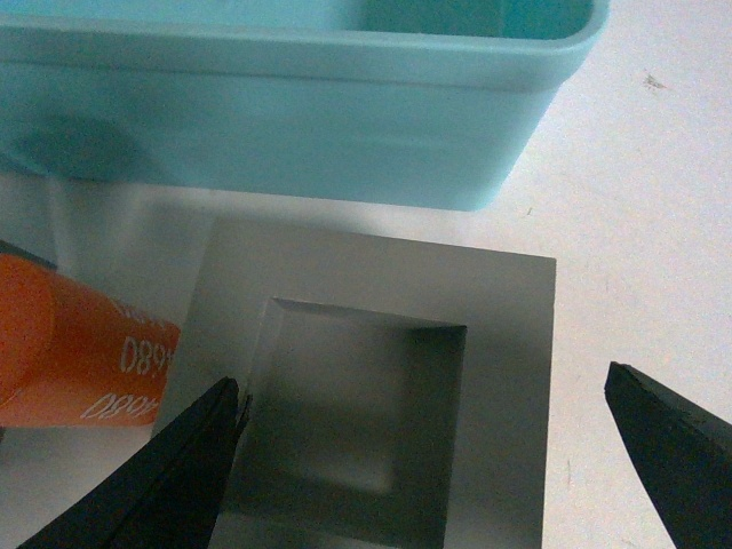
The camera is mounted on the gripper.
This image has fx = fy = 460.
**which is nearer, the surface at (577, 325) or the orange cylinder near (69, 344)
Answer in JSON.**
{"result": "orange cylinder near (69, 344)"}

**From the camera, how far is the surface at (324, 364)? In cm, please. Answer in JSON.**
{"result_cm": 12.0}

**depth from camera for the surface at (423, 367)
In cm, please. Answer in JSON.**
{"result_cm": 11.6}

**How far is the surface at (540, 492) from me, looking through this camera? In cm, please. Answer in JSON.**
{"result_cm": 9.7}

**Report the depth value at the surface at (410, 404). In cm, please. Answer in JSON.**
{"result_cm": 11.4}

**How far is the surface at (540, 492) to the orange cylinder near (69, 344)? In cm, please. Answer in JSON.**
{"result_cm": 12.6}

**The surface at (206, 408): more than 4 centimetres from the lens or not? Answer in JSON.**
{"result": true}

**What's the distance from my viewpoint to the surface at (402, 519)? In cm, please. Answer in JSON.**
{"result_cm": 10.4}

